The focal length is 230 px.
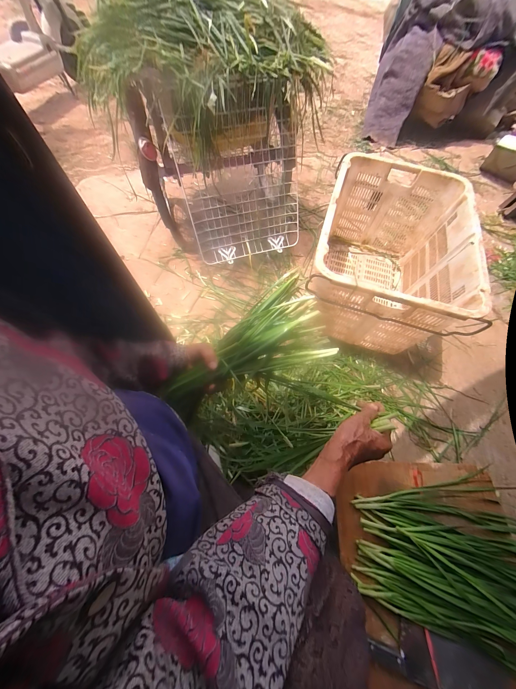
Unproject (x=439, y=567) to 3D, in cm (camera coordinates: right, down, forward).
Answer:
(33.6, 41.3, 42.6)

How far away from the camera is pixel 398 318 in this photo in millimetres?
715

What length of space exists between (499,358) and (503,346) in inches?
2.92

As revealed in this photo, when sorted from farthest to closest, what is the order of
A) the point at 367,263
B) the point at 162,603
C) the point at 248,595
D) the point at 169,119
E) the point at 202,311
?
the point at 367,263 > the point at 202,311 > the point at 169,119 > the point at 248,595 > the point at 162,603

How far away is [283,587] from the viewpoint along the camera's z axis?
0.231m

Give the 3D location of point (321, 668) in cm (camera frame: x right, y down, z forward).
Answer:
(6.5, 32.9, 23.3)

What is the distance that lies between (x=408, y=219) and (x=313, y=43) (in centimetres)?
76.0

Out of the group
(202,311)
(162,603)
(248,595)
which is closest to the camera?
(162,603)

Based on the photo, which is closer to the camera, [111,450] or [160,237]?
[111,450]

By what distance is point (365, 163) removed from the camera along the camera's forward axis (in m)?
0.953

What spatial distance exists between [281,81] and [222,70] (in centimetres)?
19.4

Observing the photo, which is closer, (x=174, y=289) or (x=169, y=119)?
(x=169, y=119)

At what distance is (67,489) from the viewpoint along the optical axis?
0.514 ft

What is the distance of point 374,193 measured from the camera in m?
1.047

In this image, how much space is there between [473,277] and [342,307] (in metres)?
0.395

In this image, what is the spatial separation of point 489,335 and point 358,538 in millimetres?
1150

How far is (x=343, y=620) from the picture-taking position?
0.928ft

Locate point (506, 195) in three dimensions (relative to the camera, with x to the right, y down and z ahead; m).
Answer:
(1.729, -1.039, 1.598)

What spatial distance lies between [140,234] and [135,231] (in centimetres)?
3.3

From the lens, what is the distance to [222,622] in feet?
0.643

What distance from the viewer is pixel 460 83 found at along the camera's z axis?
1.623 m

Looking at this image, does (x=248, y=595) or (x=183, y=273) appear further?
(x=183, y=273)

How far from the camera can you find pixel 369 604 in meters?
0.414
